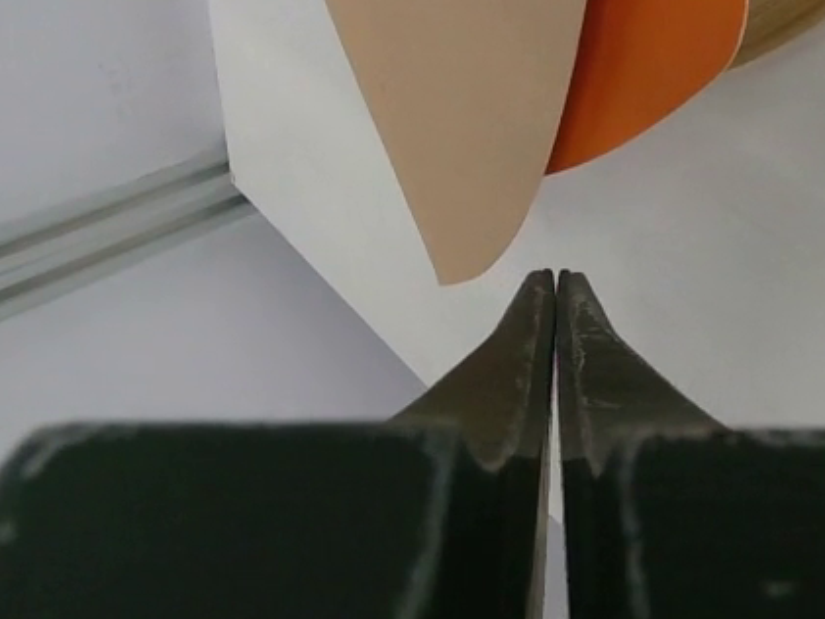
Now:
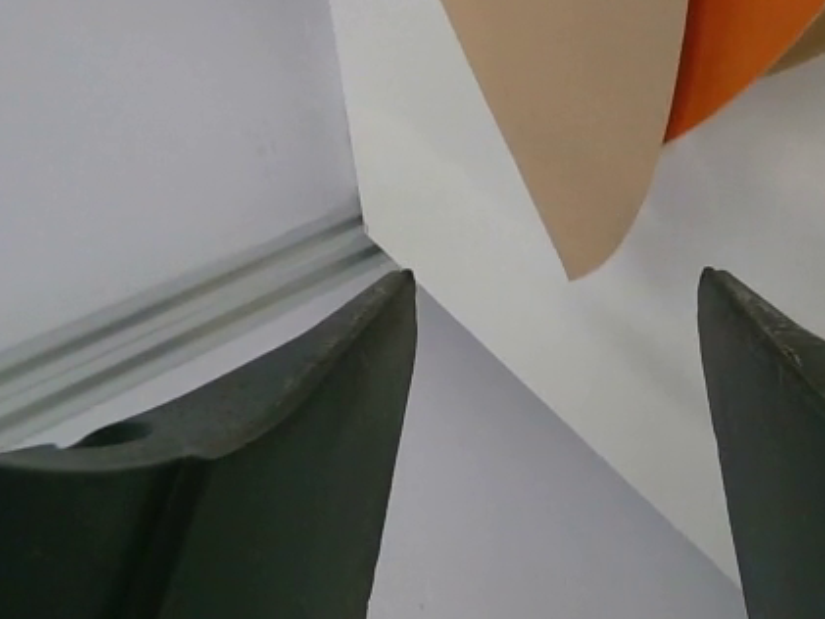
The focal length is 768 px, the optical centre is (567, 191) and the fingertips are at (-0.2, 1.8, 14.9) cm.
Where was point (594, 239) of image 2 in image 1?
[469, 262]
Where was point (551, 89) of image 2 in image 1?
[431, 98]
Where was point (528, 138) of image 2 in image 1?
[404, 144]
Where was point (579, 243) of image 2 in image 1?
[452, 255]
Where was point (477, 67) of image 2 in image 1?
[353, 57]
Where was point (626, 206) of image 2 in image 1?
[502, 230]
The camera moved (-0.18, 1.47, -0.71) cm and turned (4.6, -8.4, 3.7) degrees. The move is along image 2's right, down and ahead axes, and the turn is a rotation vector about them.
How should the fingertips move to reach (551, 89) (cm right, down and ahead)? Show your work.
In image 1: (431, 98)
Lens distortion: small
Without the rotation = (431, 98) rotated by (-4.6, 8.4, -3.7) degrees = (542, 166)
Parallax in y = 166 - 89 = 77 px
Pixels from centre = 166 - 191 = -25 px
Depth = (focal length * move down - pixels from centre * move ahead) / parallax = (768 * 1.47 - (-25) * (-0.71)) / 77 = (1128.96 - 17.75) / 77 = 1111.21 / 77 = 14.4 cm
Right of the camera = (x - centre x) * depth / focal length = (551 - 567) * 14.4 / 768 = -0.3 cm
Down from the camera = (y - centre y) * depth / focal length = (89 - 191) * 14.4 / 768 = -1.9 cm
From the fingertips = (right, down, depth) - fingertips = (-0.3, -1.9, 14.4) - (-0.2, 1.8, 14.9) = (-0.1, -3.7, -0.5) cm
Between the fingers? no
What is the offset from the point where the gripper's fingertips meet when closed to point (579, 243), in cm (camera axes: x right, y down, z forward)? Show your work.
In image 1: (452, 255)
Lens distortion: small
Without the rotation = (452, 255) rotated by (-4.6, 8.4, -3.7) degrees = (571, 320)
Parallax in y = 320 - 243 = 77 px
Pixels from centre = 320 - 191 = 129 px
Depth = (focal length * move down - pixels from centre * move ahead) / parallax = (768 * 1.47 - 129 * (-0.71)) / 77 = (1128.96 - (-91.59)) / 77 = 1220.55 / 77 = 15.9 cm
Right of the camera = (x - centre x) * depth / focal length = (579 - 567) * 15.9 / 768 = 0.2 cm
Down from the camera = (y - centre y) * depth / focal length = (243 - 191) * 15.9 / 768 = 1.1 cm
From the fingertips = (right, down, depth) - fingertips = (0.2, 1.1, 15.9) - (-0.2, 1.8, 14.9) = (0.4, -0.7, 1.0) cm
Between the fingers? maybe
